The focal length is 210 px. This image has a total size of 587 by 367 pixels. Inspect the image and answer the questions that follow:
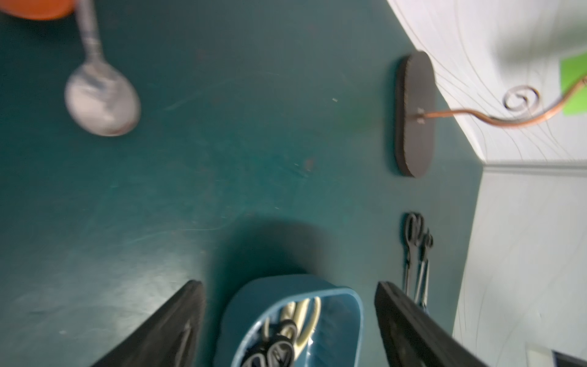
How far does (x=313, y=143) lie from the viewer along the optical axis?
0.267m

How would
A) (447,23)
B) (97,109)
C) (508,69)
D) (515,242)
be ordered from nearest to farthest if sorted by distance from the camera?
(97,109) → (447,23) → (508,69) → (515,242)

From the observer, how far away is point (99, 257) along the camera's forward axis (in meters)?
0.155

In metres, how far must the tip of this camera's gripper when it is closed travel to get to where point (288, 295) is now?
0.095

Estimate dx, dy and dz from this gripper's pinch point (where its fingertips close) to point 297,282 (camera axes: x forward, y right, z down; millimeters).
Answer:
(122, 7, 52)

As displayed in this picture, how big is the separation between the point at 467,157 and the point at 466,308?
421 millimetres

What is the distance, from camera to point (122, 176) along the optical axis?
16.0 centimetres

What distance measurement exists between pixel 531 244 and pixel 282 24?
815 millimetres

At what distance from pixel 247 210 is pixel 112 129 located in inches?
5.01

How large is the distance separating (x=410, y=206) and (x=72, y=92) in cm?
49.2

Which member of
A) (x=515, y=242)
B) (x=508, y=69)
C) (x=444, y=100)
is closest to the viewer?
(x=508, y=69)

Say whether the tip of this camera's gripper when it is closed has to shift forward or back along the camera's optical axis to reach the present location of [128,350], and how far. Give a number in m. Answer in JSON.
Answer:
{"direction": "back", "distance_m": 0.039}

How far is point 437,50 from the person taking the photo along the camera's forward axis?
15.93 inches

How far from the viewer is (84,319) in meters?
0.153

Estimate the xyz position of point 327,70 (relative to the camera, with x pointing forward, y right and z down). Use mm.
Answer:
(273, 48, -134)

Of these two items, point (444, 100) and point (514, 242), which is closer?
point (444, 100)

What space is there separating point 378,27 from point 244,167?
0.307 meters

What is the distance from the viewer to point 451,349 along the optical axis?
60 mm

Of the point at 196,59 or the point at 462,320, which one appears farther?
the point at 462,320

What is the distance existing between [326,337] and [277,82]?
30.5cm

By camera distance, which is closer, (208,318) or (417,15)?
(208,318)

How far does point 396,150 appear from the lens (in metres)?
0.371

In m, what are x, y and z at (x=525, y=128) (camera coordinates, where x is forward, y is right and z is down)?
(0.513, 0.588, -0.118)

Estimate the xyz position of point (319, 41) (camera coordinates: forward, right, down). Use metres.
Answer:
(0.262, 0.036, -0.164)

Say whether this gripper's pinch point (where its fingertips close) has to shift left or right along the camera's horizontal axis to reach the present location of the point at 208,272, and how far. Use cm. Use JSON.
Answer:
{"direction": "left", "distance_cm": 8.1}

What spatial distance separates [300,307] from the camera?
0.253 meters

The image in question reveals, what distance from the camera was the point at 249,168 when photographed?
21.9cm
